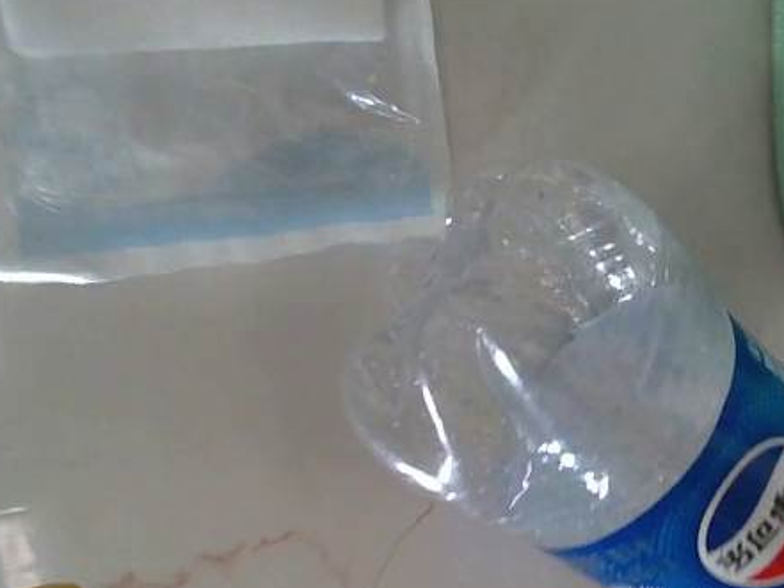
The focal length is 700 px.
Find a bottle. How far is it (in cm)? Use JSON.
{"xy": [688, 420], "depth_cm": 10.7}
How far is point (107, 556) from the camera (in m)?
0.157
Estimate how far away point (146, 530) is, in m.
0.158
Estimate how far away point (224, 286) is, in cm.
15.0
